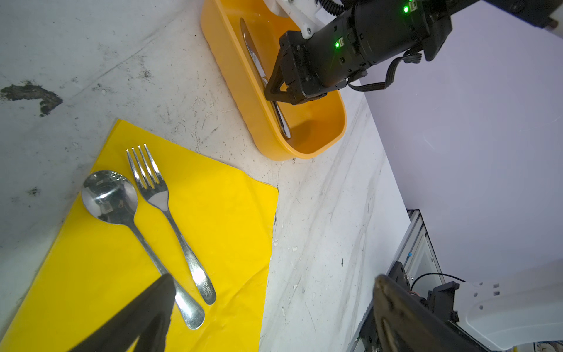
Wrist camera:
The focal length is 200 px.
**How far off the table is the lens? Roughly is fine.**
23 cm

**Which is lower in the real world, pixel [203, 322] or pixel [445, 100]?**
pixel [203, 322]

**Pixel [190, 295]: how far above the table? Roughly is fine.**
0 cm

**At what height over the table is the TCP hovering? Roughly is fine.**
15 cm

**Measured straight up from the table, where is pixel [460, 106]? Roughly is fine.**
16 cm

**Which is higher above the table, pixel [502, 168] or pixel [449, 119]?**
pixel [502, 168]

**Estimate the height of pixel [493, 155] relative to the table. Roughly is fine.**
18 cm

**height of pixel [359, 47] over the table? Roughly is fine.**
16 cm

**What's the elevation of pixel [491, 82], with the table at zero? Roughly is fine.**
21 cm

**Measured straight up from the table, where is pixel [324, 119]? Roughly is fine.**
3 cm

